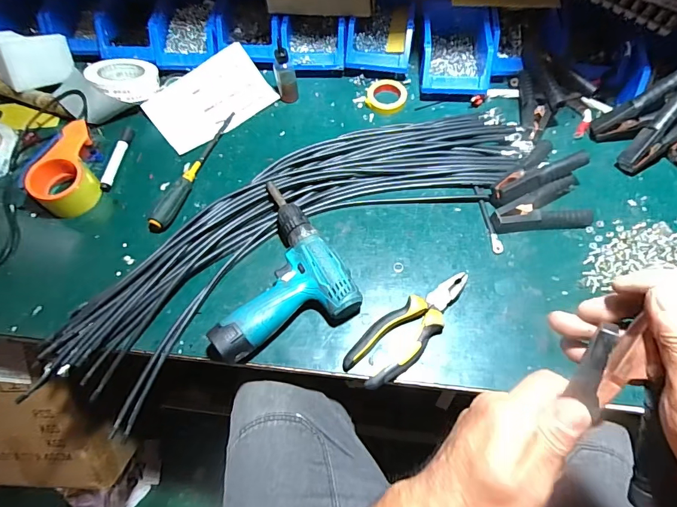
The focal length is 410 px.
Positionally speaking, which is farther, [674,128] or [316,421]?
[674,128]

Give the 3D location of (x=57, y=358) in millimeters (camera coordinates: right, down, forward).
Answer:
(-359, 134, 529)

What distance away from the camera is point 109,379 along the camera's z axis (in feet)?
1.819

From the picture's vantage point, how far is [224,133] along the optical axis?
0.736 meters

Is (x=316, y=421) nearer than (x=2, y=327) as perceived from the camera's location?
Yes

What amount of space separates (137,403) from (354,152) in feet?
1.592

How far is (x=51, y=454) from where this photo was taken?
742mm

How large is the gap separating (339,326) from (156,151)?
45.3 centimetres

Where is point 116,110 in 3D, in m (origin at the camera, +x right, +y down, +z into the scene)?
(-0.399, -0.257, 0.746)

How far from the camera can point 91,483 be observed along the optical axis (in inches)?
30.73

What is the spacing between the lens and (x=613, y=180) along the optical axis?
651 millimetres

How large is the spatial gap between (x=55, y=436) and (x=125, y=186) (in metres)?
0.451

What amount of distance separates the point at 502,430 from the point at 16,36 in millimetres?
979

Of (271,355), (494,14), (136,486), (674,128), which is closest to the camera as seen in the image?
(271,355)

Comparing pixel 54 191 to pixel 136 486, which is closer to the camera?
pixel 54 191

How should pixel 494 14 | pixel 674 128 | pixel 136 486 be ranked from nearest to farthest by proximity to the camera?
pixel 674 128
pixel 494 14
pixel 136 486

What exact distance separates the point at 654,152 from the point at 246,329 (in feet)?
2.165

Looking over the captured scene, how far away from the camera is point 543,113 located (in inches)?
26.30

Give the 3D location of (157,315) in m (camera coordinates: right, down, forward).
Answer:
(-0.250, 0.086, 0.573)

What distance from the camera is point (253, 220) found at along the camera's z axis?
635mm

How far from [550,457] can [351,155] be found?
53.2cm

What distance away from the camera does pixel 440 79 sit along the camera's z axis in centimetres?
72.1

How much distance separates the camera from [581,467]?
0.487m
